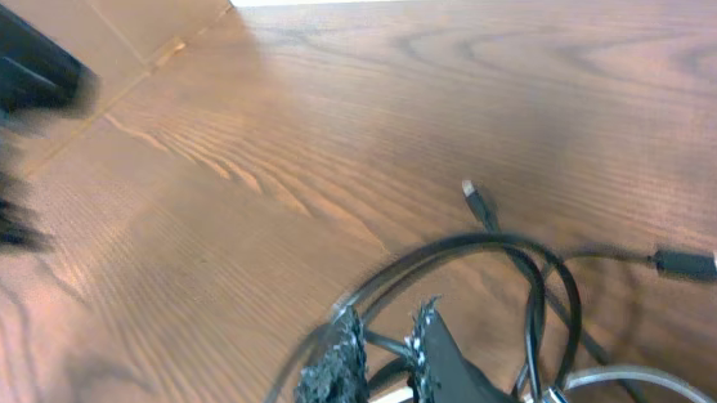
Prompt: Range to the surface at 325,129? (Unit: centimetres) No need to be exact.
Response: 44

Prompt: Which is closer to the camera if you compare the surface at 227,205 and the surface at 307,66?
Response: surface at 227,205

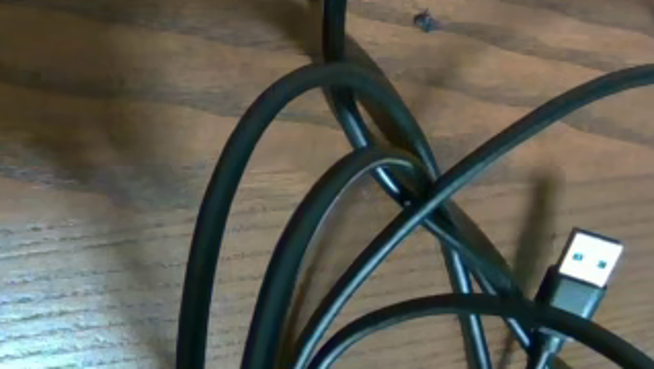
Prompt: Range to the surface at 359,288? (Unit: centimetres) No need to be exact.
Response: 17

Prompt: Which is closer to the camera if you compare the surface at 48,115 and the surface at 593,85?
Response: surface at 48,115

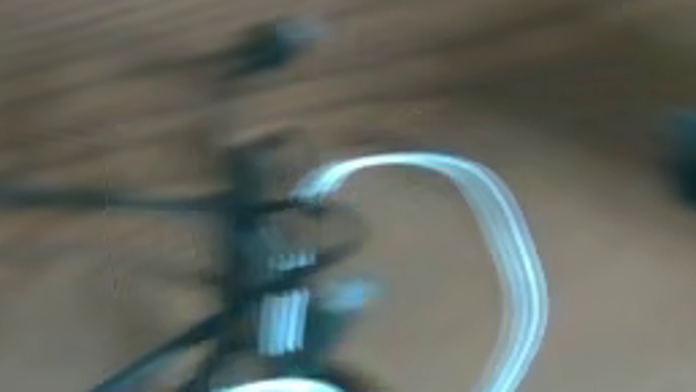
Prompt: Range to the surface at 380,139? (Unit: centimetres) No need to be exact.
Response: 38

